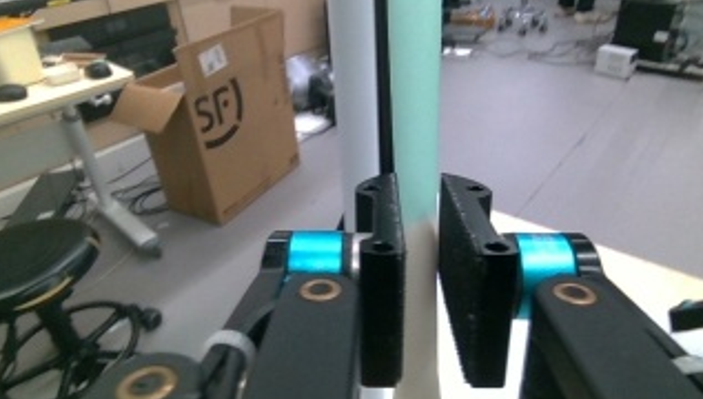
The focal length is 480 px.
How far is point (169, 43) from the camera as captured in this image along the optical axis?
2.581 metres

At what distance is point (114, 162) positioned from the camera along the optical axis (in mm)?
2402

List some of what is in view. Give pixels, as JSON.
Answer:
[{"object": "mint-green handle", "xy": [415, 60]}, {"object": "white pole", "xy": [351, 60]}]

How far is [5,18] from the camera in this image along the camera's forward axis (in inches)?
56.55

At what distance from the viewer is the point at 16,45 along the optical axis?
133.1 cm

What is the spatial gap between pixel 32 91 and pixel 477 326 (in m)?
1.560

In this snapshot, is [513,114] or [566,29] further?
[566,29]

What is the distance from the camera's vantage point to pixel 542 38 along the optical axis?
148.17 inches

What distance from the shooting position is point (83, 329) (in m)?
1.380

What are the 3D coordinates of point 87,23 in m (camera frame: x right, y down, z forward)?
(-1.214, -0.814, 2.250)

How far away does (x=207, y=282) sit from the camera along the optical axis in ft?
5.216

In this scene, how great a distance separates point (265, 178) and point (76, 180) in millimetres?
843

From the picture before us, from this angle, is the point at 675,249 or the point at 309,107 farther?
the point at 309,107

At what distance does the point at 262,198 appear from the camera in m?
2.004

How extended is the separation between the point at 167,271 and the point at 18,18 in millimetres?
875

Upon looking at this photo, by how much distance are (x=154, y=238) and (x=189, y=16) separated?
1.460 meters

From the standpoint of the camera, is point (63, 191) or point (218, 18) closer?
point (63, 191)

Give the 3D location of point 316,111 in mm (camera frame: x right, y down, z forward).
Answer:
(-194, -489, 2691)
